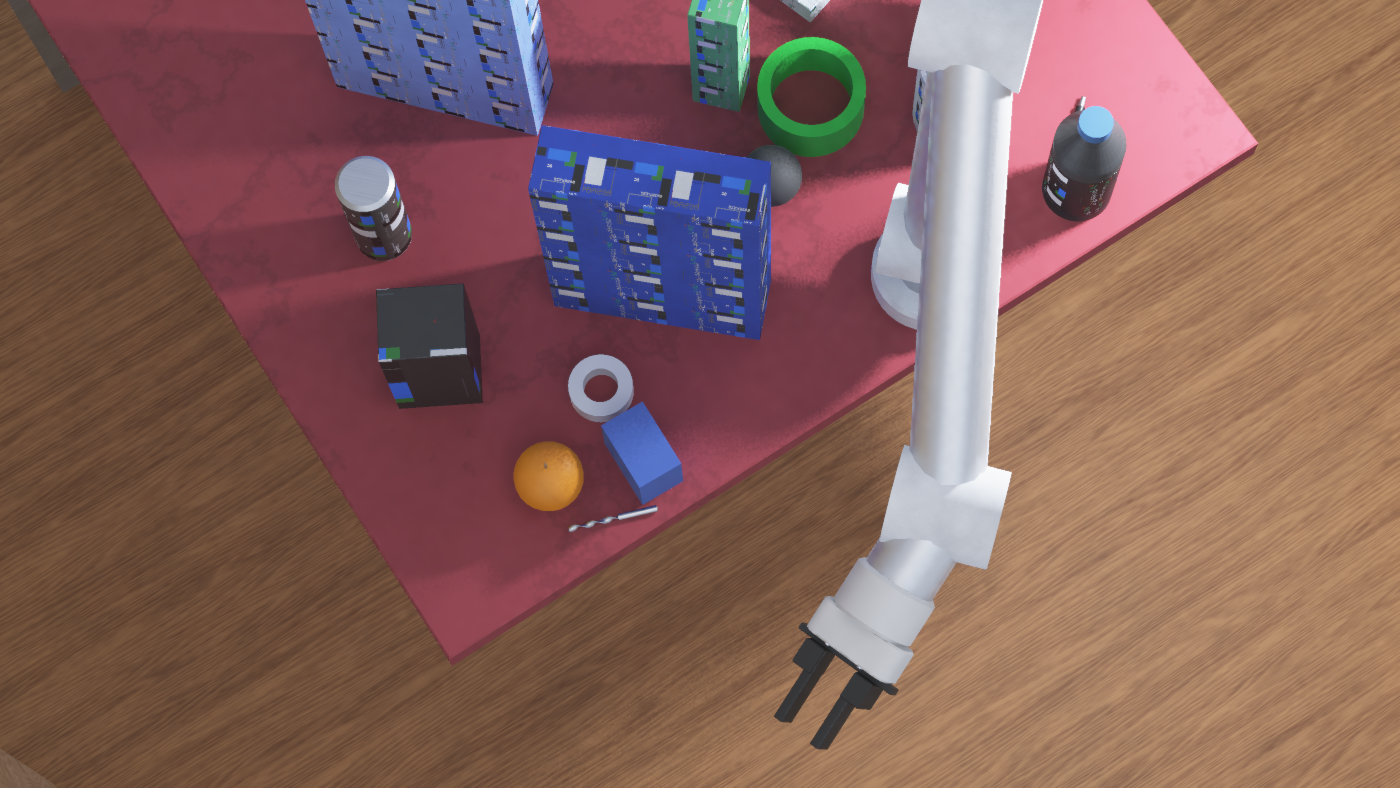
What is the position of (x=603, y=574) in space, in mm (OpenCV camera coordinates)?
(-120, 224, 3415)

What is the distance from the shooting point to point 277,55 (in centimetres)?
260.8

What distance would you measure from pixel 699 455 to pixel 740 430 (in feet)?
0.144

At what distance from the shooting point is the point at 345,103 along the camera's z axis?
2.592 metres

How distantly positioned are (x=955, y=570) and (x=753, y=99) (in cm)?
99.6

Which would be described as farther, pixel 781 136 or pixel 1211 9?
pixel 1211 9

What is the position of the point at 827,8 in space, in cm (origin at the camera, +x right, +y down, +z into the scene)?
(12.1, -36.5, 260.9)

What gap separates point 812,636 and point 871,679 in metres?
0.062

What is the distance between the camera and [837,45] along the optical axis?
8.351ft

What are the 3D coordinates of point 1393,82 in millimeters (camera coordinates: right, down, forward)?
(904, -406, 3587)

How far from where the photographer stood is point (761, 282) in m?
2.390

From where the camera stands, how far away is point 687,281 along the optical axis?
7.852 feet

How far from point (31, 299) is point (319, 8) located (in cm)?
125.3

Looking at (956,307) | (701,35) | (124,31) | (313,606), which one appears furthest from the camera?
(313,606)

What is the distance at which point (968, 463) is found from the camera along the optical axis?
2.177 m

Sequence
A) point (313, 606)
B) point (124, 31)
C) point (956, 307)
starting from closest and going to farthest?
point (956, 307) < point (124, 31) < point (313, 606)

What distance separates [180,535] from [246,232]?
97.3 cm

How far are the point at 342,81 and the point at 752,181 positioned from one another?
0.519 metres

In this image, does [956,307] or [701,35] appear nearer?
[956,307]

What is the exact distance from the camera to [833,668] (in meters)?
3.373

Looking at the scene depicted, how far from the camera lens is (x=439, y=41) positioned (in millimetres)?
2423

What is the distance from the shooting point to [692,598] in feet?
11.166
